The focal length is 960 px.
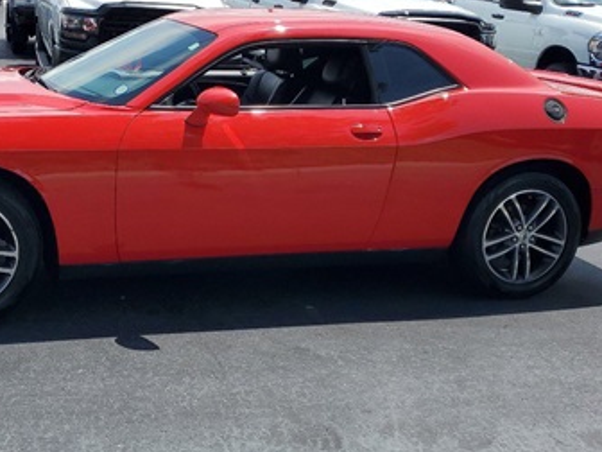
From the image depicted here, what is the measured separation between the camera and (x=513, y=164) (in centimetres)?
534

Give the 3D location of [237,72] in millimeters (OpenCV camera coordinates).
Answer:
(-366, -883, 5465)

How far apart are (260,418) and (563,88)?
2.92 m

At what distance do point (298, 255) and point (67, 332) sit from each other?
4.08 feet

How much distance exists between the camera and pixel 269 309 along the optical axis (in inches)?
200

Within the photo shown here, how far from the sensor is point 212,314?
4.94 meters

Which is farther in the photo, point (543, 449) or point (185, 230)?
point (185, 230)

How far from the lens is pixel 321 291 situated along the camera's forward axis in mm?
5423

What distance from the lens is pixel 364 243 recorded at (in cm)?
510

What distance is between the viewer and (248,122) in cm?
475

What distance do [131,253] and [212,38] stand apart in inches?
47.3

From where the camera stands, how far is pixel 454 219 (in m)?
5.28

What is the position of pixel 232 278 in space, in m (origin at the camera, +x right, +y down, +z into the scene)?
(-0.40, 0.30, 5.50)

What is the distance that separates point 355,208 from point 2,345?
1886 millimetres

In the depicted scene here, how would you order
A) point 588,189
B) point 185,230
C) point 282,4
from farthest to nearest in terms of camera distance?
point 282,4, point 588,189, point 185,230

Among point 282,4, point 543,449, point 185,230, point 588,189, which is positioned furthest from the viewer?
point 282,4

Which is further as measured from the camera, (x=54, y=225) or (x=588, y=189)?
(x=588, y=189)

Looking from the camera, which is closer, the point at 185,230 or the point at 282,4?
the point at 185,230

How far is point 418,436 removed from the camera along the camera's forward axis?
3.89 m

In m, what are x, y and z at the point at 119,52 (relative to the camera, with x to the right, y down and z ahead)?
(-1.04, -0.99, 5.37)

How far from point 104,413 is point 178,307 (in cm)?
121

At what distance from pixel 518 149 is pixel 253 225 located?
1.55 meters

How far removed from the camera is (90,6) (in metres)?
9.87
